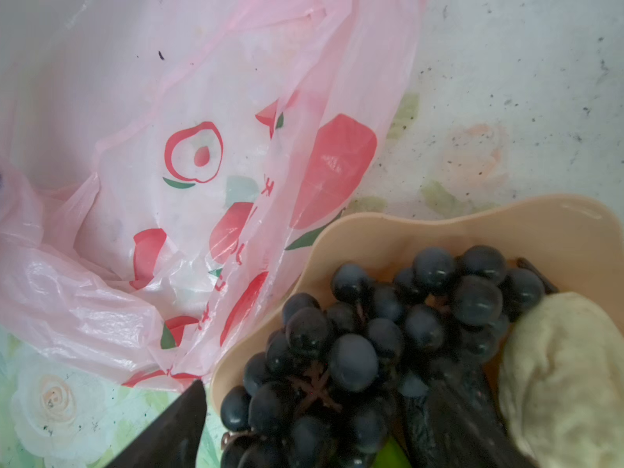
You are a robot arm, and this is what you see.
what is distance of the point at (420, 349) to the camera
104 mm.
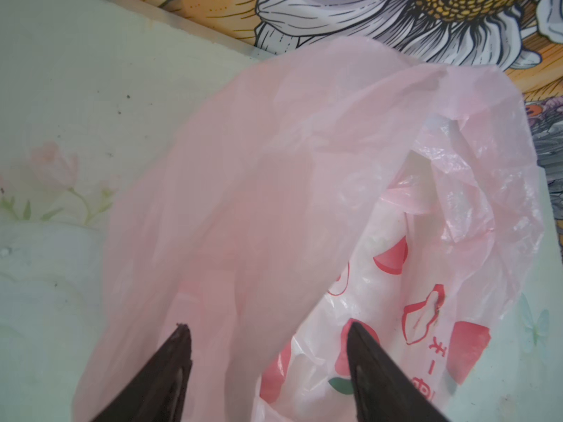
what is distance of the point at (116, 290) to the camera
154 mm.
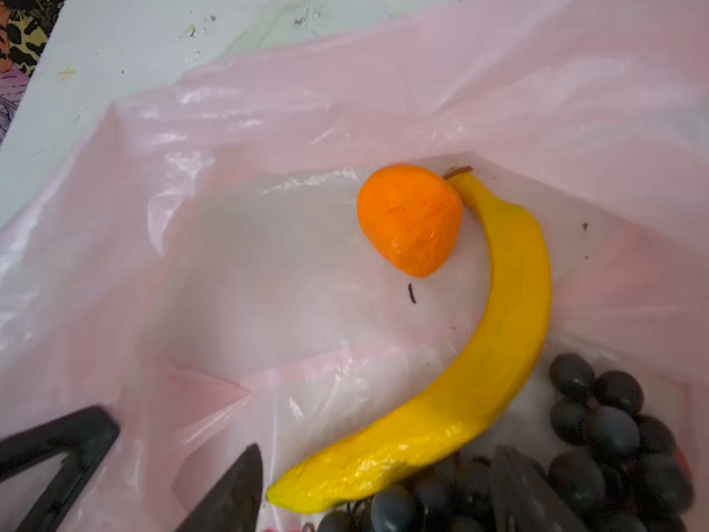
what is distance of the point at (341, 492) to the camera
163 mm.
